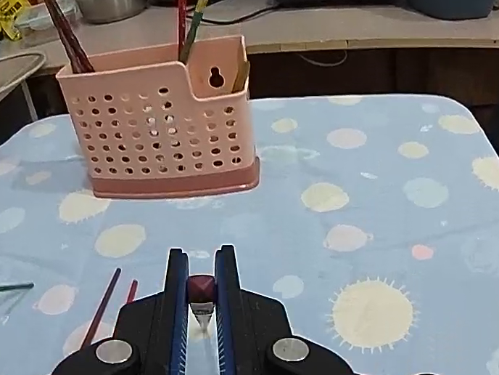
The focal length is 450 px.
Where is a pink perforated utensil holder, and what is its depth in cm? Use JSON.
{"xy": [162, 128], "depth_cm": 43.8}
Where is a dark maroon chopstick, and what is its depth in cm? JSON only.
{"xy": [110, 288], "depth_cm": 37.2}
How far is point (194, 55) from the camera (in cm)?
45.9
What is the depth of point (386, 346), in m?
0.28
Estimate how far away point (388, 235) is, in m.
0.37
